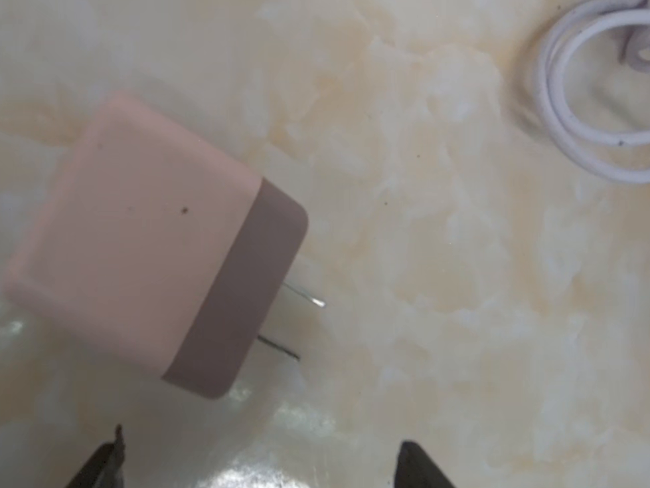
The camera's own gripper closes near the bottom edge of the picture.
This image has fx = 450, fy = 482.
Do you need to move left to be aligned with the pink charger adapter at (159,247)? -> Yes.
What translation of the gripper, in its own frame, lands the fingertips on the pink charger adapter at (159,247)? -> 1.8 cm to the left, then 4.8 cm up, then 0.5 cm forward.
